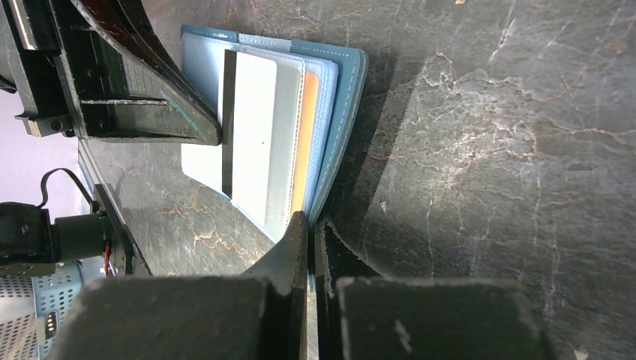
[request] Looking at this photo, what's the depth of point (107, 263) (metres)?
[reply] 0.456
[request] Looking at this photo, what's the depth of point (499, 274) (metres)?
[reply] 0.100
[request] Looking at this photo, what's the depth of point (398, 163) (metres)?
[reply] 0.124
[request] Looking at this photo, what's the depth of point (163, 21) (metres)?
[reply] 0.286
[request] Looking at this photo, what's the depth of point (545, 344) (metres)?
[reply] 0.030
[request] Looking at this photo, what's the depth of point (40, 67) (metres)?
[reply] 0.176
